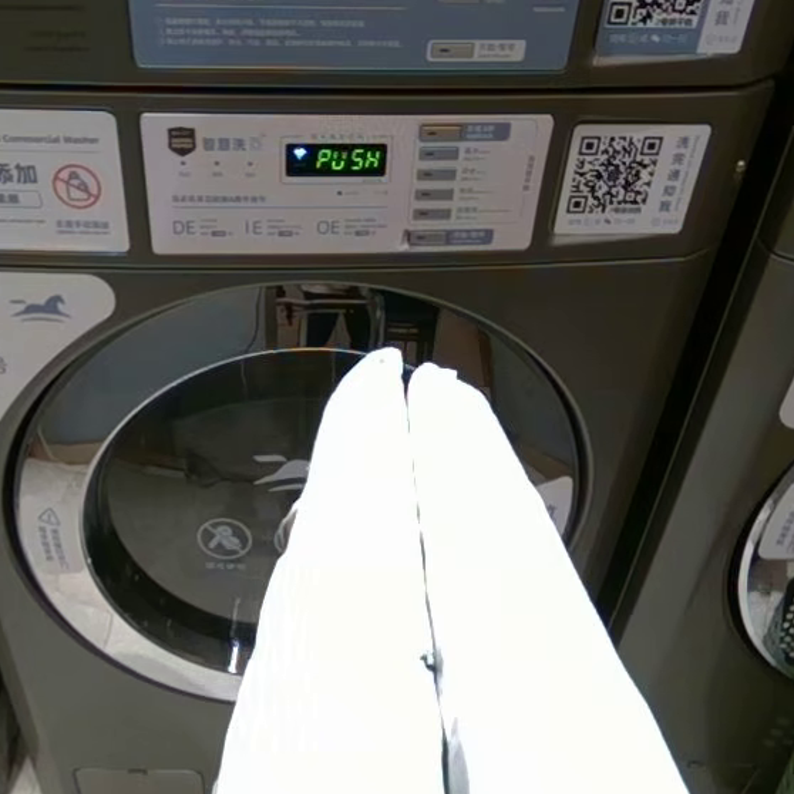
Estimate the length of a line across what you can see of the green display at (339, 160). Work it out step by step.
Actual span ≈ 7.0 cm
Endpoints: (286, 160), (386, 160)
Span in the image = 386 - 286 = 100 px
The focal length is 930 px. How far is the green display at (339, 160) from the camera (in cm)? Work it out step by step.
Depth = focal length * actual span / span in the image = 930 * 7.0 / 100 = 65.1 cm
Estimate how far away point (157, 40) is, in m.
0.584
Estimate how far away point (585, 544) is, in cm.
93.7
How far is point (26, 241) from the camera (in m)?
0.679
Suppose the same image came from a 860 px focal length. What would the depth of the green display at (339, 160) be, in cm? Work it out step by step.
Depth = focal length * actual span / span in the image = 860 * 7.0 / 100 = 60.2 cm
